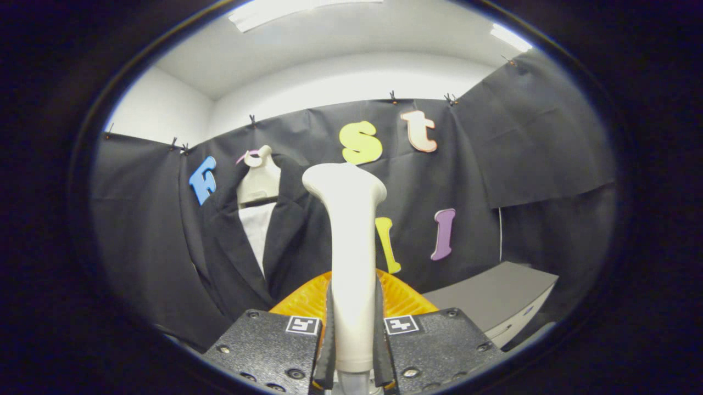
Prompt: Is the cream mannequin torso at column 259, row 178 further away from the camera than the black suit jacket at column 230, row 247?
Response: Yes.

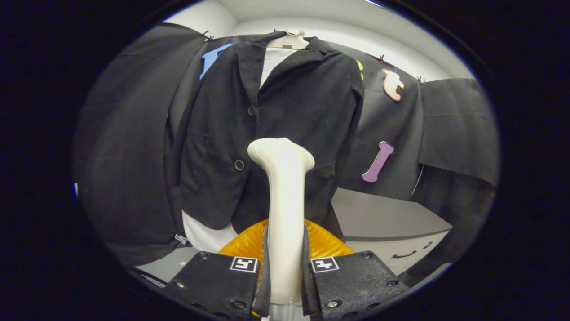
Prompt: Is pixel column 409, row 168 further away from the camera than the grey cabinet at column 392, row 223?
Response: Yes.

